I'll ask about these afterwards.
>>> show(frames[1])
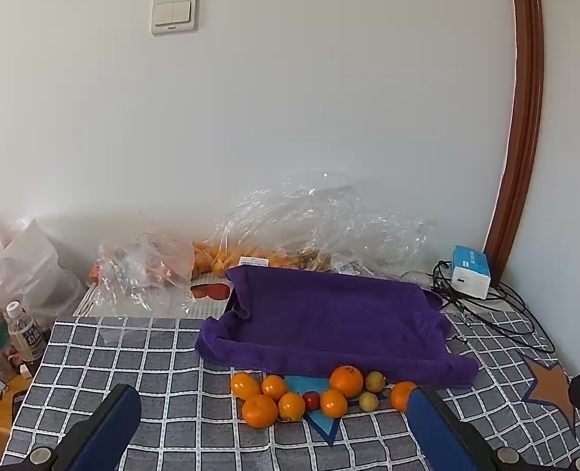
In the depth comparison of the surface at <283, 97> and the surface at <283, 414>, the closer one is the surface at <283, 414>.
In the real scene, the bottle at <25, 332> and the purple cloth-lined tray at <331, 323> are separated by 542 millimetres, point to point.
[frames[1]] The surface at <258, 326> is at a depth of 466 millimetres.
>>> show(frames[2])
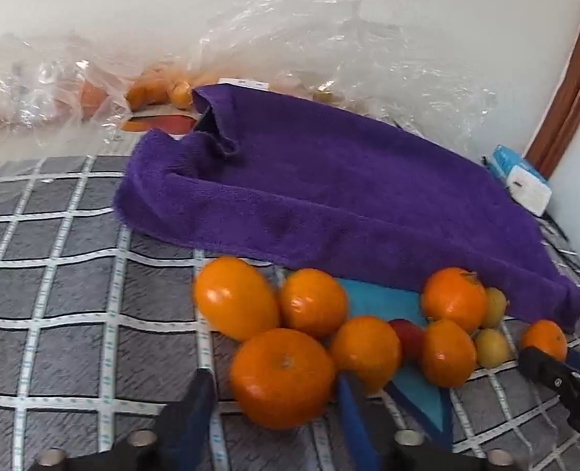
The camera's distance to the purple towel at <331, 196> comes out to 240 millimetres.
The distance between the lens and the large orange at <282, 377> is 98 millimetres.
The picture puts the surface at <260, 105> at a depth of 303 millimetres.
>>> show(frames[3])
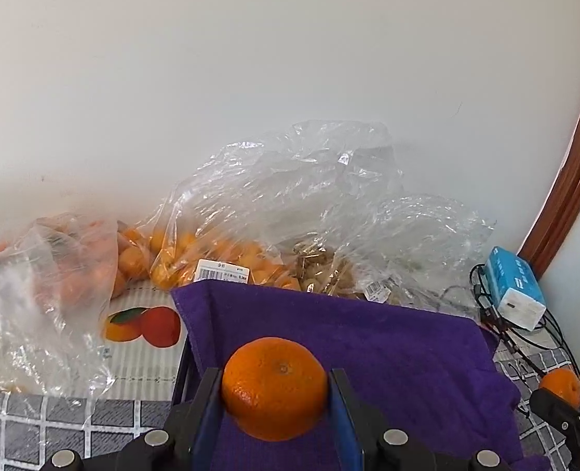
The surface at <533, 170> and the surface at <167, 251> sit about 626 millimetres from each other.
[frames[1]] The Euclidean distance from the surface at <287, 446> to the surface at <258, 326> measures 206 millimetres.
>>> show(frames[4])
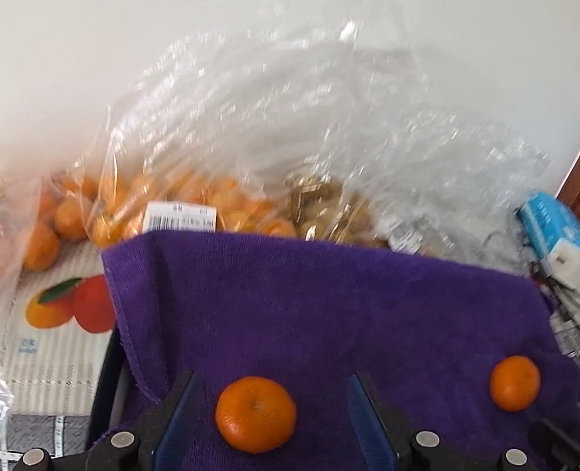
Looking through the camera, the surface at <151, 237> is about 196 millimetres away.
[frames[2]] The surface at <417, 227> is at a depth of 243 millimetres.
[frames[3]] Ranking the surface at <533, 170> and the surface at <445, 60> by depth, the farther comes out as the surface at <533, 170>.
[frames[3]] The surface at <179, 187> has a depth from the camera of 327 millimetres.
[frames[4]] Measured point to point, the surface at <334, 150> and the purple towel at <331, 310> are 140 millimetres apart.
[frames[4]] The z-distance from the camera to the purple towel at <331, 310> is 214 millimetres.
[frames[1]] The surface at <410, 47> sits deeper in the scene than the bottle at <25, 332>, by 166 millimetres.
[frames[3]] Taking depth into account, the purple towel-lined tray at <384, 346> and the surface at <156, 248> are 274 millimetres apart.
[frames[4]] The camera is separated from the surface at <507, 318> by 228 millimetres.
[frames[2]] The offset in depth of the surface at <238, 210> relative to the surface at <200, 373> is 57 millimetres.
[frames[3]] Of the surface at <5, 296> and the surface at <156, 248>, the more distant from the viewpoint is the surface at <156, 248>.
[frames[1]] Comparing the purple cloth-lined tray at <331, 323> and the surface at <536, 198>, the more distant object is the surface at <536, 198>.
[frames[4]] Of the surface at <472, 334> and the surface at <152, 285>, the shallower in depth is the surface at <152, 285>.
